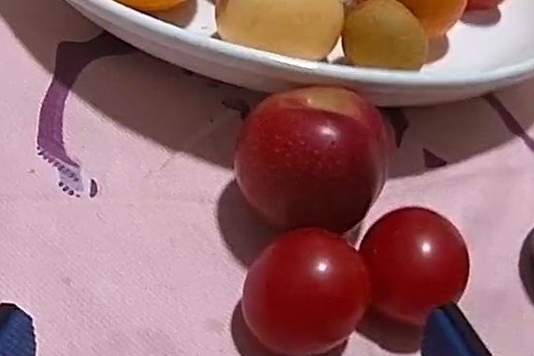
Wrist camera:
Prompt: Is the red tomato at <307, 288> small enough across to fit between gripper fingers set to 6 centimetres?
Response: Yes

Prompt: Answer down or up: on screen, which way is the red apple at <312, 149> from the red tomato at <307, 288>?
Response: up

